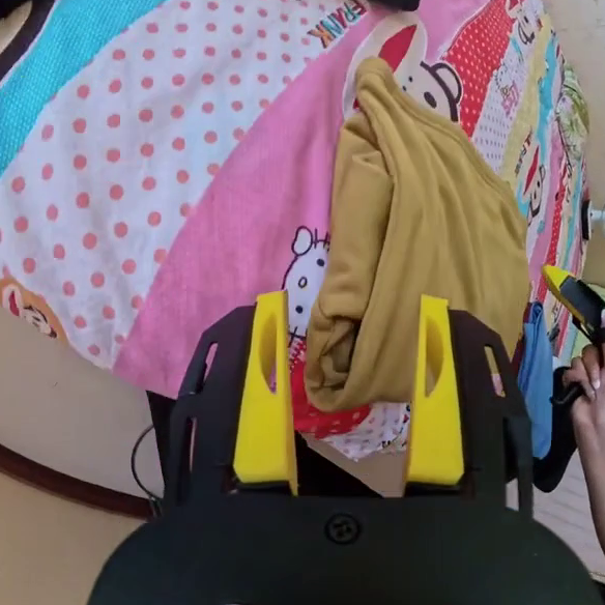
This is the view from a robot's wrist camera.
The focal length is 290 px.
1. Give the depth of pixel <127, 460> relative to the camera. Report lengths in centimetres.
68.2
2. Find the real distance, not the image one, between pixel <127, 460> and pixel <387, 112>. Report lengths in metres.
0.947
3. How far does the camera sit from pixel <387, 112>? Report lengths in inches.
7.9
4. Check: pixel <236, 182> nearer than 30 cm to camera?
Yes.
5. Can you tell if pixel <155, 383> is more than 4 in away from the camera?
Yes.
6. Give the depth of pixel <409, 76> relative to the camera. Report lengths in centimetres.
23.3
